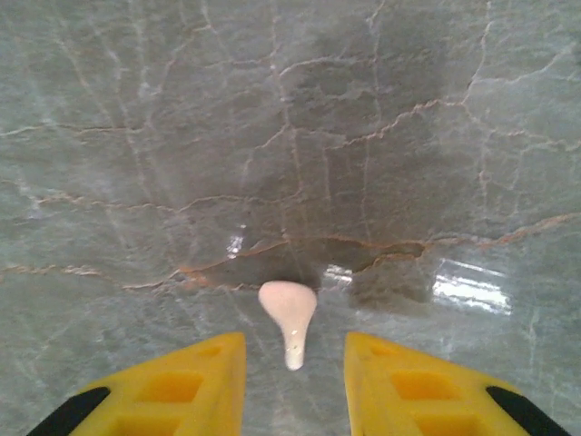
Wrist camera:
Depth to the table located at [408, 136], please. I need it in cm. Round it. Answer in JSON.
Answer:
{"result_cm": 8}
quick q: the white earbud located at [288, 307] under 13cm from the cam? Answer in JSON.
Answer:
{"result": true}
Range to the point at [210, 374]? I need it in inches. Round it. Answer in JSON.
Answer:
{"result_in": 3}
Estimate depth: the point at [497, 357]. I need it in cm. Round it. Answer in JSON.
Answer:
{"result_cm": 10}
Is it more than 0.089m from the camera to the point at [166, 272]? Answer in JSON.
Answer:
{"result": true}
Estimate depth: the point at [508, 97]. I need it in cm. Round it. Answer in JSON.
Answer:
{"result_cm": 8}
